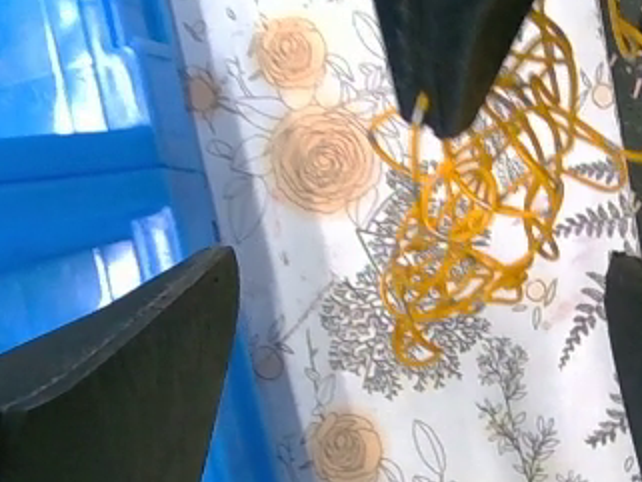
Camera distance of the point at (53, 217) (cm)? 22.0
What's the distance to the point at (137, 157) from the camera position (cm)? 24.1
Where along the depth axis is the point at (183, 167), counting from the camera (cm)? 26.3
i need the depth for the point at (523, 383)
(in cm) 27.5
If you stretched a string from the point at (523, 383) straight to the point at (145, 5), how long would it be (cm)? 18.4
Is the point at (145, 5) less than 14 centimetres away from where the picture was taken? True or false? false
